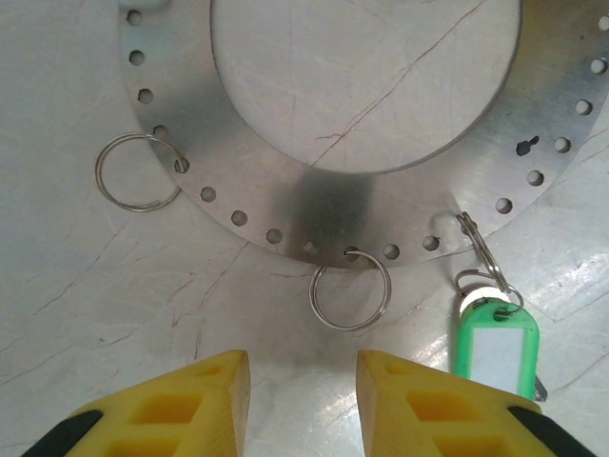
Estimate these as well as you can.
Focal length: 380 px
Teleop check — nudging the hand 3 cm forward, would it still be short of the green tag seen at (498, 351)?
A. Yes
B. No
B
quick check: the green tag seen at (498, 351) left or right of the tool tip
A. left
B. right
B
